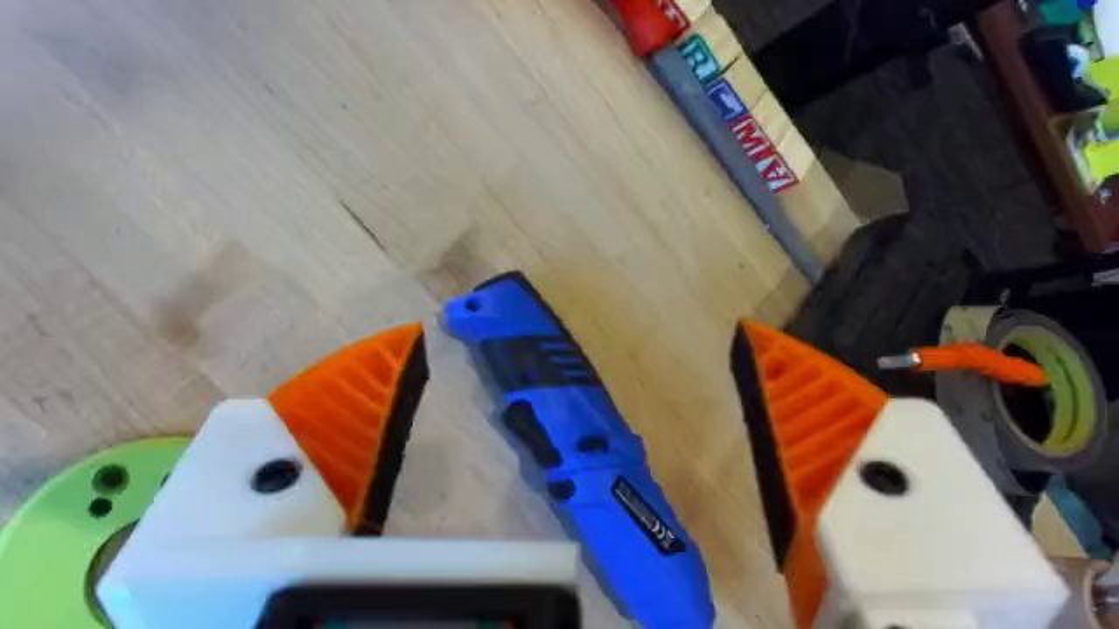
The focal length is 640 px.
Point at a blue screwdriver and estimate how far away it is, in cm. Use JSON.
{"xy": [563, 444], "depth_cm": 28.6}
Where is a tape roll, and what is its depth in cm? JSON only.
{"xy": [1076, 388], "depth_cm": 42.6}
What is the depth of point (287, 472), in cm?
12.1
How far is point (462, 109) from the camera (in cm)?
33.2
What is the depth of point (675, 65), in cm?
41.0
